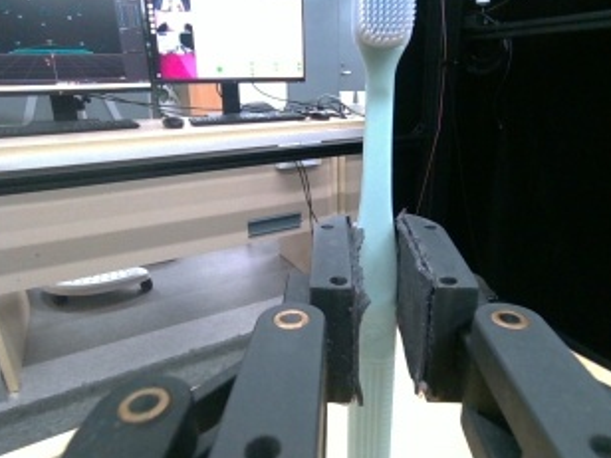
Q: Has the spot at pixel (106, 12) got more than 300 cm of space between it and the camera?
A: no
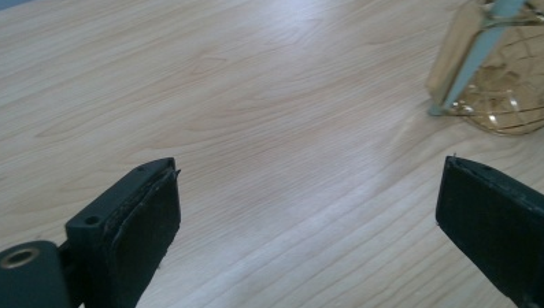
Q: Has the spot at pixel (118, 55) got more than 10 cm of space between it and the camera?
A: yes
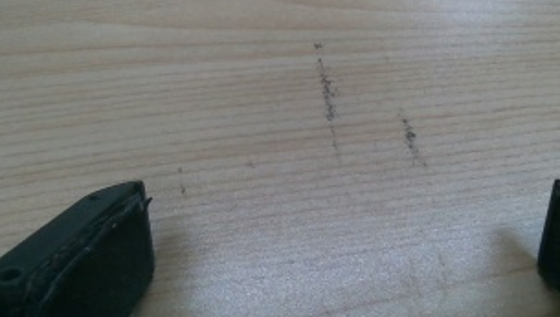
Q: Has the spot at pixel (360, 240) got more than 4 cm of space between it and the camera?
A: yes
